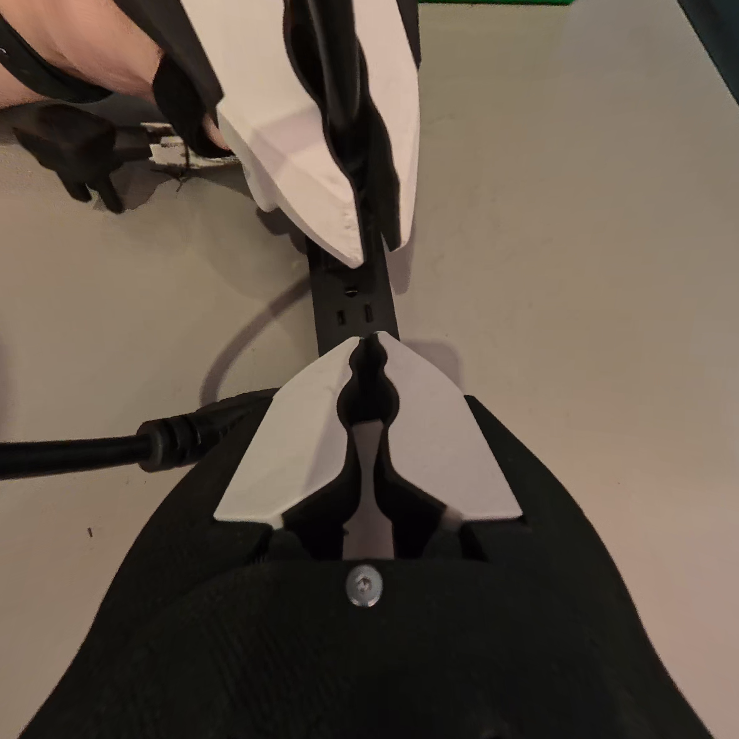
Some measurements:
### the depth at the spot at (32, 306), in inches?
Its depth is about 7in.

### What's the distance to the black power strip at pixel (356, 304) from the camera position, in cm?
15cm from the camera.

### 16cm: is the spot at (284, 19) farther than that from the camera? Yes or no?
No.

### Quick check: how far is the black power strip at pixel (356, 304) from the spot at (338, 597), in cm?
12cm or so.

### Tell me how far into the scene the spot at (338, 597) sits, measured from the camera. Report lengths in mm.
I'd estimate 49mm.

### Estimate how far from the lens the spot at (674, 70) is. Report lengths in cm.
The depth is 21cm.

